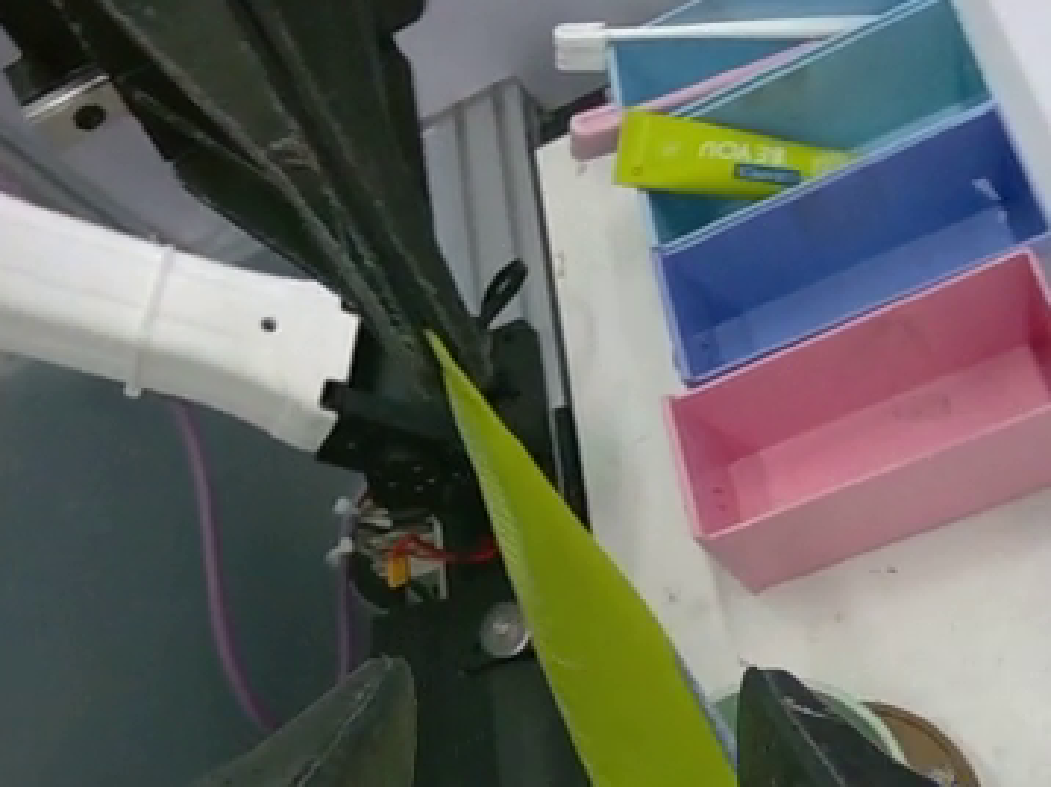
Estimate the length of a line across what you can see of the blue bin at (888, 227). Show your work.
Physical size ≈ 16.9 cm
Opposite edges: (664, 290), (1034, 196)
Apparent size = √((1034 - 664)² + (290 - 196)²) = 382 px
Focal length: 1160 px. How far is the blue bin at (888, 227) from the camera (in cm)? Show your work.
Distance = focal length · physical size / apparent size = 1160 · 16.9 / 382 = 51.3 cm
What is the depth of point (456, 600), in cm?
61.8
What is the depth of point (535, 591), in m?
0.18
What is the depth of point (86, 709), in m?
0.72
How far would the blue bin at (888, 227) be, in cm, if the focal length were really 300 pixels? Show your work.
Distance = focal length · physical size / apparent size = 300 · 16.9 / 382 = 13.3 cm
